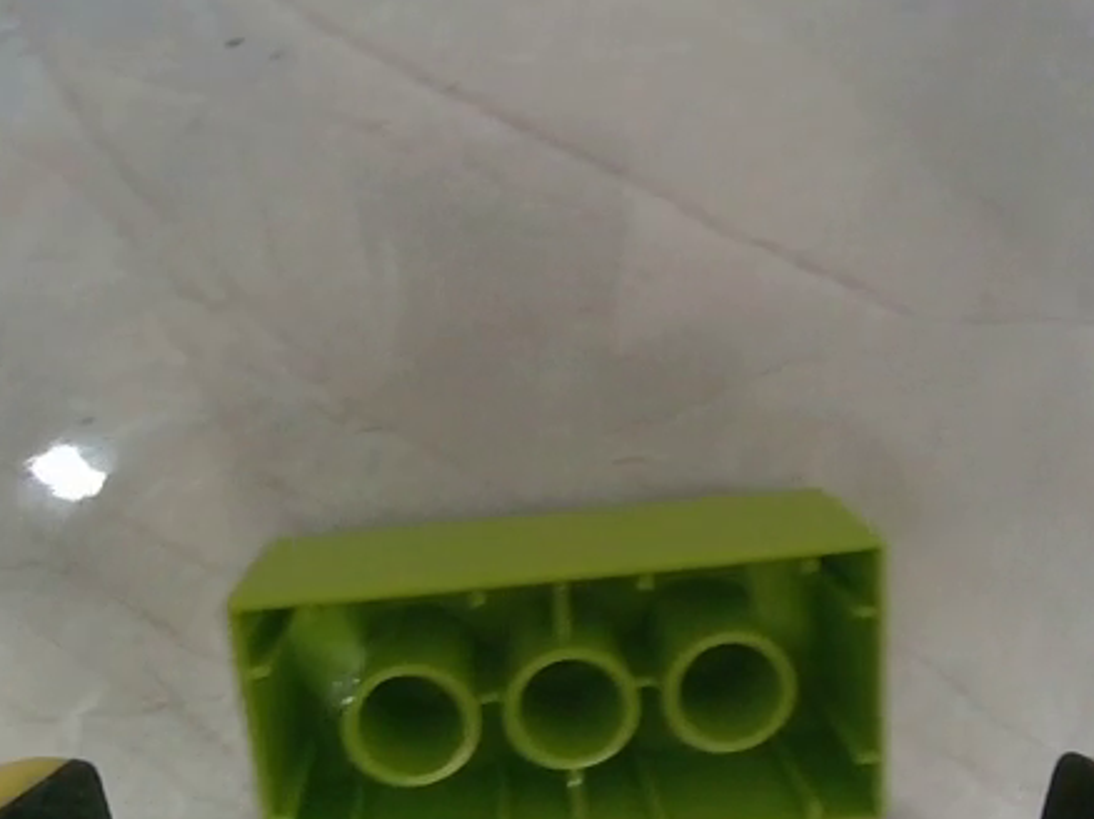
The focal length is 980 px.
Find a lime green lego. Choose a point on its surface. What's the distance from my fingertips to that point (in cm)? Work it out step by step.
Where the fingertips would meet: at (575, 811), depth ≈ 9.3 cm
Lime green lego: at (528, 687), depth ≈ 10.6 cm
Forward = object depth - fingertip depth = 10.6 - 9.3 = 1.3 cm
Right of the fingertips ≈ -0.5 cm
Down from the fingertips ≈ -0.8 cm
Distance = sqrt(forward^2 + right^2 + down^2) = sqrt(1.3^2 + (-0.5)^2 + (-0.8)^2) = 1.6 cm
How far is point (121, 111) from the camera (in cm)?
10.3
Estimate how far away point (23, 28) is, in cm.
10.0
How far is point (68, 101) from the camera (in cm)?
10.2
